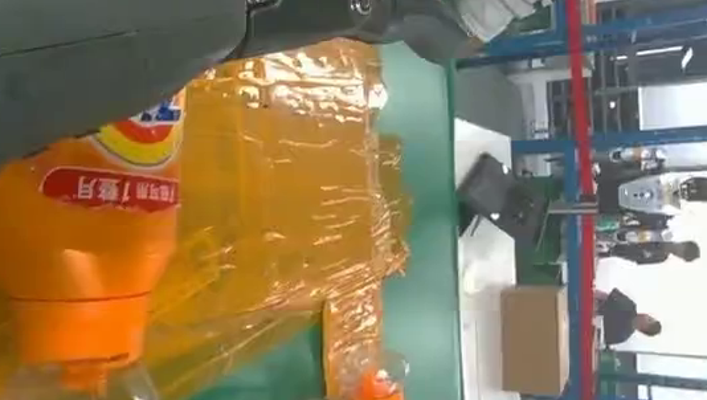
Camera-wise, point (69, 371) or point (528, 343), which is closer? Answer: Point (69, 371).
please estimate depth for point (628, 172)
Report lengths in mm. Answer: About 3406 mm.
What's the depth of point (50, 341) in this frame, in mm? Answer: About 200 mm.
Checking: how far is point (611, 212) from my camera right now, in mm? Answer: About 3442 mm.
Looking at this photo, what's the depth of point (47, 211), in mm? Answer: About 190 mm.
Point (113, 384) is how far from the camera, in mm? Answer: About 212 mm.
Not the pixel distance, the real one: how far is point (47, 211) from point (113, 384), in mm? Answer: About 71 mm.
